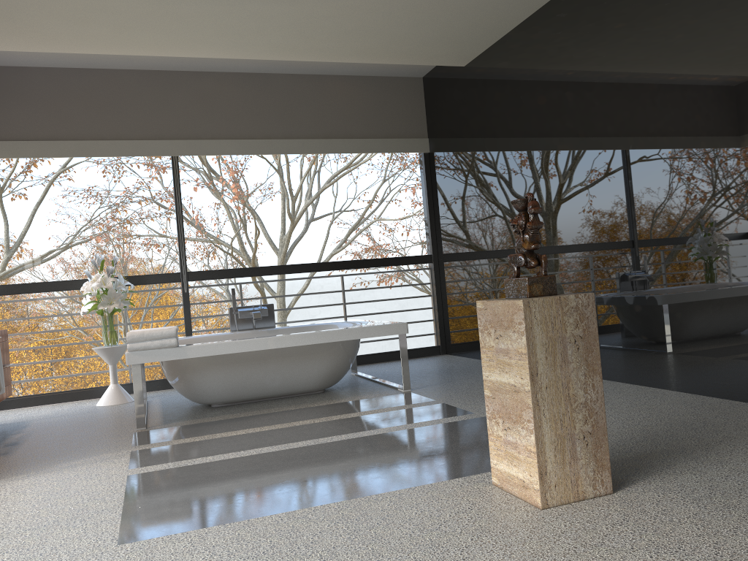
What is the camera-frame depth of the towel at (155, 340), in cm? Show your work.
Edge pixels: (126, 341), (177, 336)
Actual span parallel to the image plane ≈ 34.5 cm
Apparent span = √((177 − 126)² + (341 − 336)²) = 51 px
Focal length ≈ 650 px
Depth = focal length × actual span / apparent span = 650 × 34.5 / 51 = 439.7 cm
